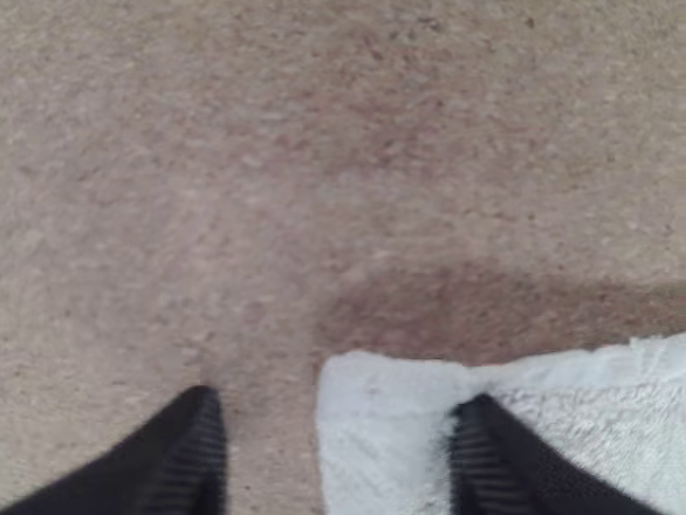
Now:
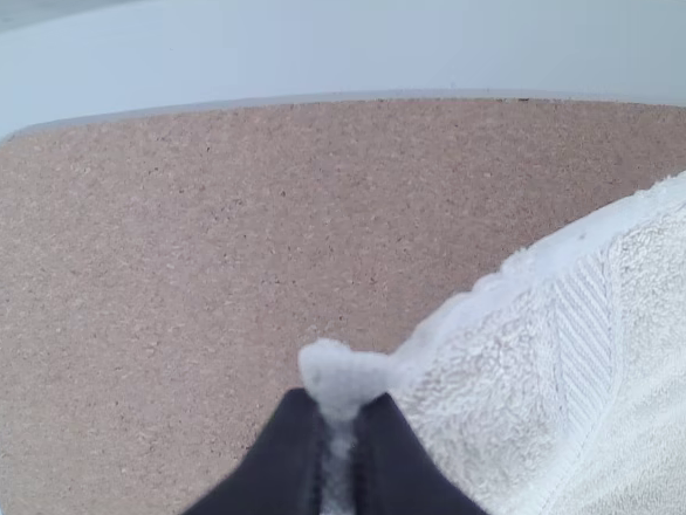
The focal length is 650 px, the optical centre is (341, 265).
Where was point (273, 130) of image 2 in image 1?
out of view
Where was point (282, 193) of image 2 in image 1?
[528, 21]
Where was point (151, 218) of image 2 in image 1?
[215, 45]
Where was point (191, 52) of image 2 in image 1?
out of view
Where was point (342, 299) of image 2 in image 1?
[618, 256]
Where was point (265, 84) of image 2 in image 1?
out of view
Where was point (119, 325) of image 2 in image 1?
[127, 288]
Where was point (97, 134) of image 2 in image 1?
out of view
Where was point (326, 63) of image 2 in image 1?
out of view
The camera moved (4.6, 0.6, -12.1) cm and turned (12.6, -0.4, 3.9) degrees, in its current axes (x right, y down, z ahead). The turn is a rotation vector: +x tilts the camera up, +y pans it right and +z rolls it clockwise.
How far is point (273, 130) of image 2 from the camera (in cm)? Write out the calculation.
Same point in image 1: out of view, so can't triangulate
Estimated depth ≈ 21.0 cm
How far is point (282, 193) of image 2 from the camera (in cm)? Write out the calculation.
Same point in image 1: (528, 21)
Lens distortion: too large to triangulate
Estimated depth ≈ 21.2 cm
